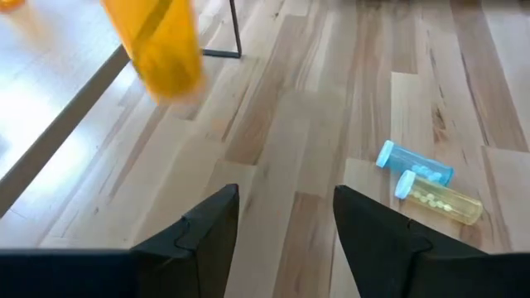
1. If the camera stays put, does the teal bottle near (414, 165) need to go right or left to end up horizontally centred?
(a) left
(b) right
(a)
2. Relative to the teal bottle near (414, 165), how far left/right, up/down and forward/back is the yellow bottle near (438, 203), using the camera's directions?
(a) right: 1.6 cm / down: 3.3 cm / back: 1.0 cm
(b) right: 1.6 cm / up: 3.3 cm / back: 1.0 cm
(a)
